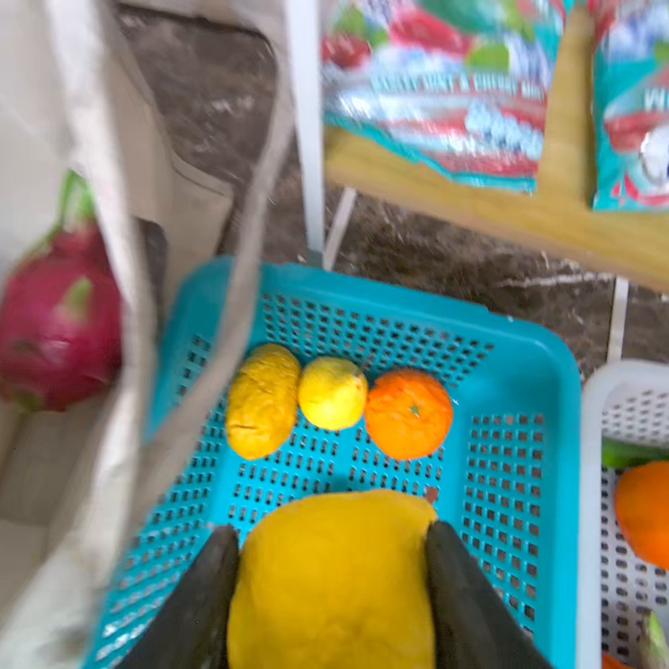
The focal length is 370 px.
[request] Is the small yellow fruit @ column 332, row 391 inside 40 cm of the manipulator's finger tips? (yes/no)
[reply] yes
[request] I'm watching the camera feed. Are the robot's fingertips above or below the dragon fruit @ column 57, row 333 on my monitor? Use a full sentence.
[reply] In the frame, the robot's fingertips are below the dragon fruit @ column 57, row 333.
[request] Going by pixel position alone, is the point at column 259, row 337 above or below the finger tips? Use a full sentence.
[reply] The point at column 259, row 337 appears above the finger tips in the photo.
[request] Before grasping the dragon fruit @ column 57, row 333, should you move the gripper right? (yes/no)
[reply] no
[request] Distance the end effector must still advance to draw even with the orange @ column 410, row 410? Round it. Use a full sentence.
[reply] For the fingertips to be even with the orange @ column 410, row 410, the arm must advance 16 cm.
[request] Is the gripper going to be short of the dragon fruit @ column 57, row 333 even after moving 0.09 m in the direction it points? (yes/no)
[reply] yes
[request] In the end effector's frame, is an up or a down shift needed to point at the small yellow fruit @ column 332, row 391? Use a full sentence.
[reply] In the end effector's frame, the vertical direction toward the small yellow fruit @ column 332, row 391 is down.
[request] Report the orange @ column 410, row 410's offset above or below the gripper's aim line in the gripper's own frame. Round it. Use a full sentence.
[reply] In the end effector's frame, the vertical correction needed to align with the orange @ column 410, row 410 is 8 cm down.
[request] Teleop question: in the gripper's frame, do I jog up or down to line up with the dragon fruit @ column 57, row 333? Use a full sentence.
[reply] In gripper coordinates, the vertical direction toward the dragon fruit @ column 57, row 333 is down.
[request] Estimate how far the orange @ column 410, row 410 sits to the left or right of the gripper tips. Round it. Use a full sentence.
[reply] For the fingers to line up with the orange @ column 410, row 410, the hand should shift 6 cm to the right.
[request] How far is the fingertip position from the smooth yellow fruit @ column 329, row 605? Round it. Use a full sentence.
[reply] From the end effector fingertips to the smooth yellow fruit @ column 329, row 605 it is 2 cm.
